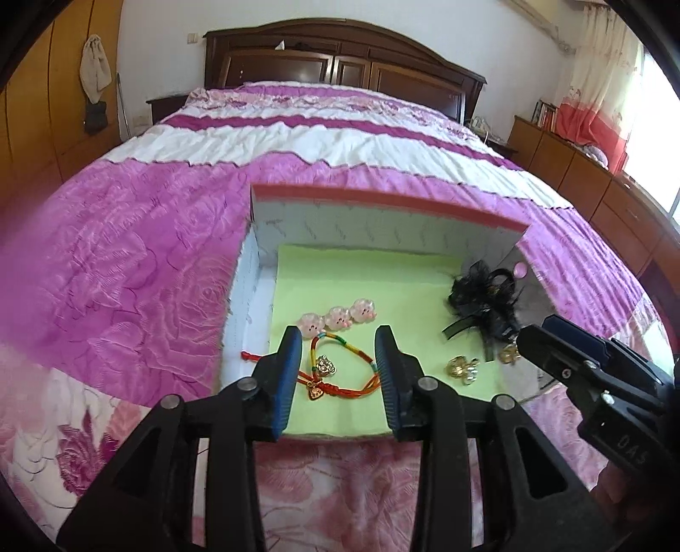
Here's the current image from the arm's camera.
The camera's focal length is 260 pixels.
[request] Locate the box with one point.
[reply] (381, 204)
